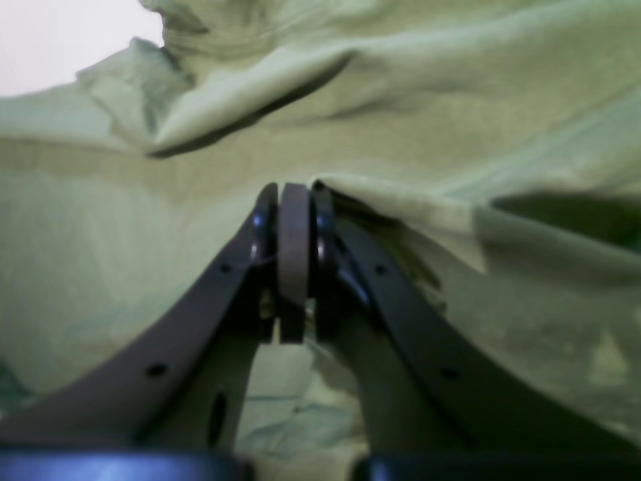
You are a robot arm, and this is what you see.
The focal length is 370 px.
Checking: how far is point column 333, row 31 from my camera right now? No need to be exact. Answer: The depth is 166 mm.
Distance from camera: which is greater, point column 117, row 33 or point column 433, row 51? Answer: Point column 117, row 33 is more distant.
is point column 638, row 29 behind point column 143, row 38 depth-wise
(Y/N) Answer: N
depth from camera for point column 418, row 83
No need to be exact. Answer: Estimated at 153 mm.
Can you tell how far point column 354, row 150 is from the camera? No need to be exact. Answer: Close to 165 mm.
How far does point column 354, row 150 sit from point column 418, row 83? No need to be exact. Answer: Roughly 37 mm.
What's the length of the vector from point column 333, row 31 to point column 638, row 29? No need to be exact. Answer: Roughly 110 mm.
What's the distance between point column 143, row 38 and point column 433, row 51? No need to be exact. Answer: They're about 180 mm apart.
